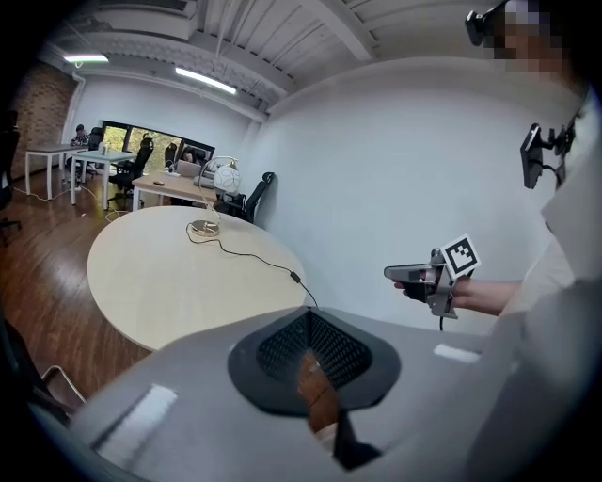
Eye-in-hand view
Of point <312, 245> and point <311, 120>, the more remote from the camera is point <311, 120>.
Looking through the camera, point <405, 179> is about 2.4 feet away.
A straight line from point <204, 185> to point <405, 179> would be 6.3 feet long.
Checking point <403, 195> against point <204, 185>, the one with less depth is point <403, 195>.
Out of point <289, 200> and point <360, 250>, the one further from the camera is point <289, 200>.
